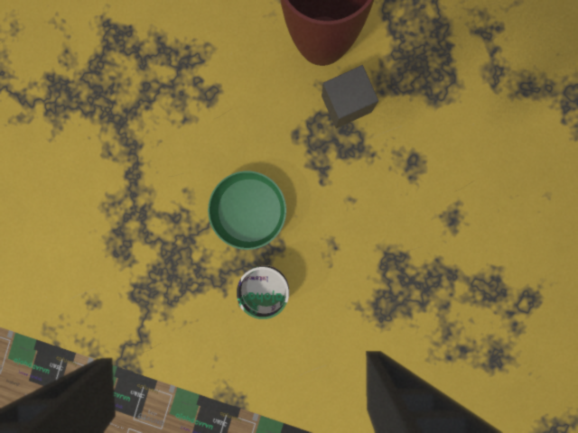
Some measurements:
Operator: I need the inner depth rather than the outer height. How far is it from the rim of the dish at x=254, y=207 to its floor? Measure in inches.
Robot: 0.5 inches
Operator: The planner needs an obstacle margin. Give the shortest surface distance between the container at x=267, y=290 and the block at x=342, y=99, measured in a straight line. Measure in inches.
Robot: 4.7 inches
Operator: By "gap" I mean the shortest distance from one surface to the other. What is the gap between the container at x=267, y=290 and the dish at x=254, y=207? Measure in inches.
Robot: 0.5 inches
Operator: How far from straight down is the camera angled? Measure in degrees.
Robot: 3 deg
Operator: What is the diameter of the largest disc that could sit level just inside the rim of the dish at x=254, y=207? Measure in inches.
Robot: 2.3 inches
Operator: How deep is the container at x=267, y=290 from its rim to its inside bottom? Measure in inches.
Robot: 0.9 inches
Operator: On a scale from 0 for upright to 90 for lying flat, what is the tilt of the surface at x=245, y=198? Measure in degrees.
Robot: 90 deg
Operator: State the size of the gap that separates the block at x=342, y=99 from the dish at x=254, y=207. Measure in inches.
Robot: 2.6 inches
